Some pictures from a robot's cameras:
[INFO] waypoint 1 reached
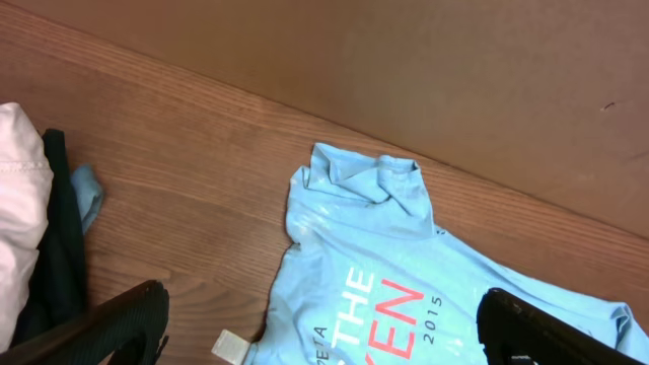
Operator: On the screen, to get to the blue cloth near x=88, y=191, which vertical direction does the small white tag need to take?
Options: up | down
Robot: up
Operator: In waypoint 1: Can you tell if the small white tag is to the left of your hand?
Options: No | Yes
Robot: Yes
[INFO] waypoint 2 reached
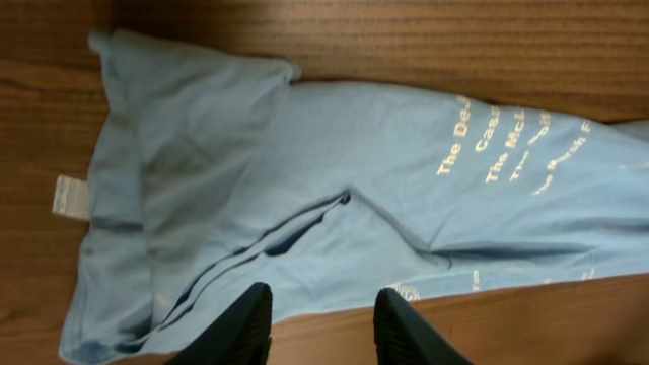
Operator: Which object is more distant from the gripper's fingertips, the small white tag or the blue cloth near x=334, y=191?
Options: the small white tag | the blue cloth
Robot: the small white tag
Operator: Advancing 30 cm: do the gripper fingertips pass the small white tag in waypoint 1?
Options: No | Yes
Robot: Yes
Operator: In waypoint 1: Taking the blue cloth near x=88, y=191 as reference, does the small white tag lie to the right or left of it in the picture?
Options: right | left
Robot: right
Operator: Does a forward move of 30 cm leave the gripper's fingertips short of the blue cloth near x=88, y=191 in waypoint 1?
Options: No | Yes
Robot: No
